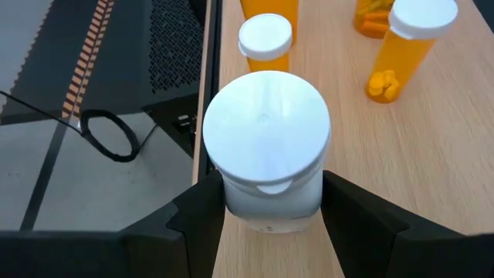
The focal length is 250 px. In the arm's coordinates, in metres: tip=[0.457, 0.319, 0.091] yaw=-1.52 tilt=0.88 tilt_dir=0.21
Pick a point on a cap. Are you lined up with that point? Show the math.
Cap: pixel (231, 202)
Spot straight below the gripper: (272, 185)
Error right in the image ≈ -0.015 m
Error up in the image ≈ -0.011 m
Image right, in the arm's axes = (cos(yaw), sin(yaw)) = (cos(-1.52), sin(-1.52)) = (0.051, -0.999)
Image up, in the arm's axes = (-sin(yaw), cos(yaw)) = (0.999, 0.051)
Move = error right * image right + error up * image up = -0.015 * (0.051, -0.999) + (-0.011) * (0.999, 0.051) = (-0.012, 0.014) m
Target = tip + move = (0.457, 0.319) + (-0.012, 0.014) = (0.445, 0.333) m
Distance to move = sqrt((-0.012)^2 + 0.014^2) = 0.018 m
Lined up (within 0.02 m)? 0.018 < 0.02, so yes
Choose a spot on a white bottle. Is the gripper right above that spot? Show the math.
White bottle: pixel (265, 139)
Spot straight below the gripper: (272, 185)
Error right in the image ≈ 0.003 m
Error up in the image ≈ -0.001 m
Image right, in the arm's axes = (cos(yaw), sin(yaw)) = (cos(-1.52), sin(-1.52)) = (0.051, -0.999)
Image up, in the arm's axes = (-sin(yaw), cos(yaw)) = (0.999, 0.051)
Move = error right * image right + error up * image up = 0.003 * (0.051, -0.999) + (-0.001) * (0.999, 0.051) = (-0.001, -0.003) m
Target = tip + move = (0.457, 0.319) + (-0.001, -0.003) = (0.456, 0.316) m
Distance to move = sqrt((-0.001)^2 + (-0.003)^2) = 0.003 m
Lined up (within 0.02 m)? 0.003 < 0.02, so yes
